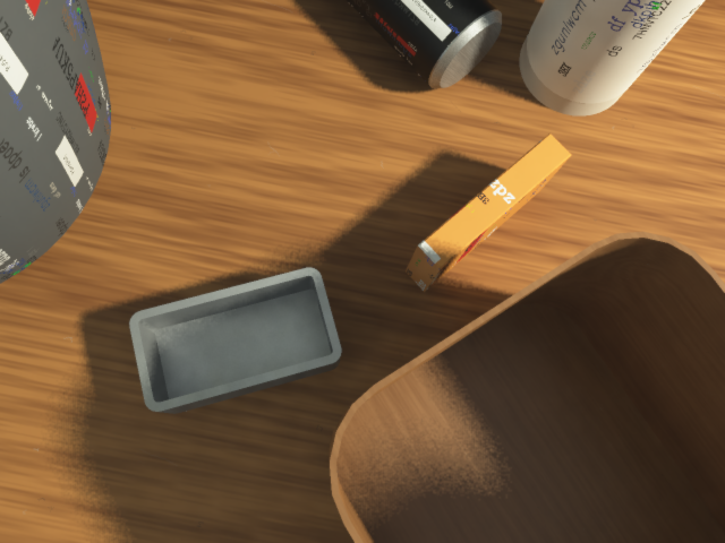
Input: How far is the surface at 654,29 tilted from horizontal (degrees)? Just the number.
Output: 90
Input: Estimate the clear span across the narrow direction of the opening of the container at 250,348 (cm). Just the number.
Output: 4.0
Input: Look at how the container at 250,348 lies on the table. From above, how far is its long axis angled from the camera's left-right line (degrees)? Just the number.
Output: 16
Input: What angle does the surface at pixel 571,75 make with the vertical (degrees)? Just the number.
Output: 0
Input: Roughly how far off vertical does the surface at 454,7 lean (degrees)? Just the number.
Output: 84
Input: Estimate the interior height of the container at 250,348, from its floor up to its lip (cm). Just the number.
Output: 3.0
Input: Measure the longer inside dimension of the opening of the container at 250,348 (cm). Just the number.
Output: 8.4
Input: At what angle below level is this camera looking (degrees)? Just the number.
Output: 75
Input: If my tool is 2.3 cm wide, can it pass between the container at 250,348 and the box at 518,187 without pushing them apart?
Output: yes
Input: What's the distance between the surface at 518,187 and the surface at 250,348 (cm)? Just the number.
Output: 15.6
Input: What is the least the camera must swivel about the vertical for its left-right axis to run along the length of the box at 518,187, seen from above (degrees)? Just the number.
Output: 41
